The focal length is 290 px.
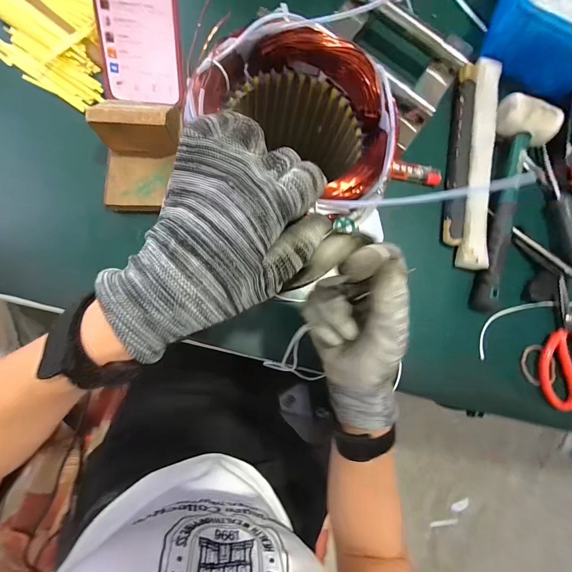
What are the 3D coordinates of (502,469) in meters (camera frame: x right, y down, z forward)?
(0.784, 0.666, 1.052)

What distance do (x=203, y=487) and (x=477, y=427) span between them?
1.074 metres

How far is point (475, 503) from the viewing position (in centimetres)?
106.3

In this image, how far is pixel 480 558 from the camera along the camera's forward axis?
3.438 ft

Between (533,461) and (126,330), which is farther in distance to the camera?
(533,461)

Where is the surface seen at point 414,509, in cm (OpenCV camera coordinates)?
(44.2, 77.1, 100.2)

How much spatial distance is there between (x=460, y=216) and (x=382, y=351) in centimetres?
27.1

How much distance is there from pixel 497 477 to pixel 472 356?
1.067m

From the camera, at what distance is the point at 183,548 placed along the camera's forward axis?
0.668 feet

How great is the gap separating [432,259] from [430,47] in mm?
277

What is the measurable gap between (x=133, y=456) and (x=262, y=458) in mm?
179

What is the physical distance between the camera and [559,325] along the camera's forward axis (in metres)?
0.367

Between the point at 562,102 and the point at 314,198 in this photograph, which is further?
the point at 562,102

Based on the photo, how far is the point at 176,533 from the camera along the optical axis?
21.2 cm

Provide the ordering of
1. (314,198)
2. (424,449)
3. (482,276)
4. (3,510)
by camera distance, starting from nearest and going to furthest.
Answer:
(314,198)
(482,276)
(3,510)
(424,449)

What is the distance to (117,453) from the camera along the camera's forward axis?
40.6 cm

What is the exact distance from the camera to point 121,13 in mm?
296

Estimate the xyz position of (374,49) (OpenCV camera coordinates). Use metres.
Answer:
(0.122, -0.327, 0.402)

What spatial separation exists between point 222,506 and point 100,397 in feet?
1.156

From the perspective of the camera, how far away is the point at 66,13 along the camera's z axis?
1.156ft

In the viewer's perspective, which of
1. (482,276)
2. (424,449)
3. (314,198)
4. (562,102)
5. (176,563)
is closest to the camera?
(314,198)

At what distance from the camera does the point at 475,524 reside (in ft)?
3.476

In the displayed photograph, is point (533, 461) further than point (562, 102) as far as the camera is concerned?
Yes
